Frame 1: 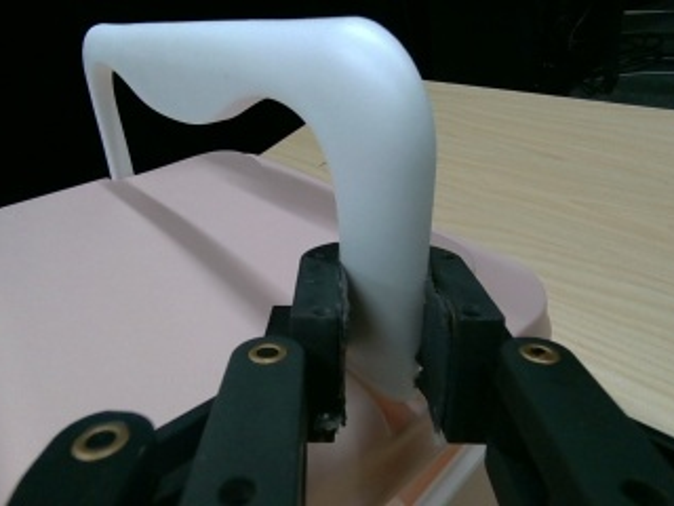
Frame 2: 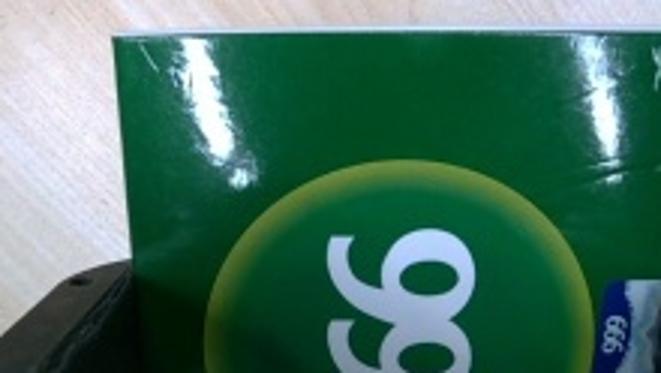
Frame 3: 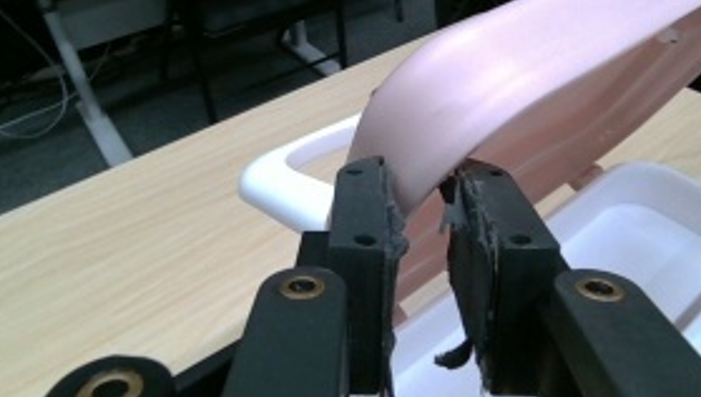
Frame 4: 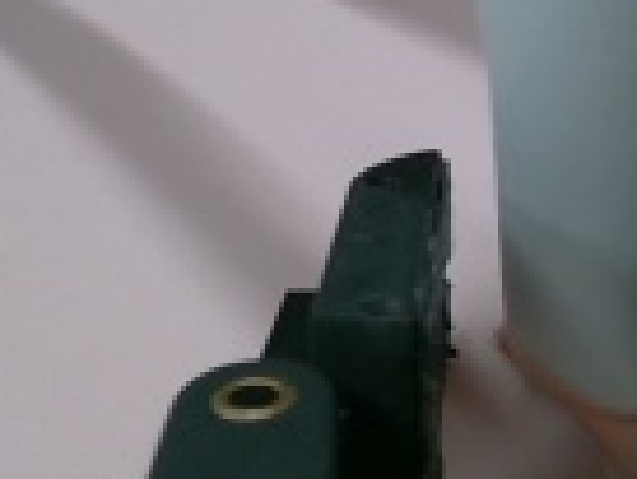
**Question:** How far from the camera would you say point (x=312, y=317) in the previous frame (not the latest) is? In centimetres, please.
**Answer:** about 6.5 cm

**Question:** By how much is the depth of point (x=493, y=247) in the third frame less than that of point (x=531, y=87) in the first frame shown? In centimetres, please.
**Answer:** 147.5 cm

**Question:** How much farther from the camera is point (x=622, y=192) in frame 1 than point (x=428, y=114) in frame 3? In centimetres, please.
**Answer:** 28.2 cm

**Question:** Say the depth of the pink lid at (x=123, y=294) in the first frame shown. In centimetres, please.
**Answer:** about 16.0 cm

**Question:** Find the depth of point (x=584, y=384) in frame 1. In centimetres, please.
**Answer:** about 6.2 cm

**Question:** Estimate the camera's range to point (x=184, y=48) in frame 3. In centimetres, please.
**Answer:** about 208.3 cm

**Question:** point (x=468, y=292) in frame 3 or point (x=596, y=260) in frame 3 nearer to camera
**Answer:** point (x=468, y=292) in frame 3

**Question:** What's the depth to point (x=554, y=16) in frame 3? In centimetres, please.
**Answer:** about 9.9 cm

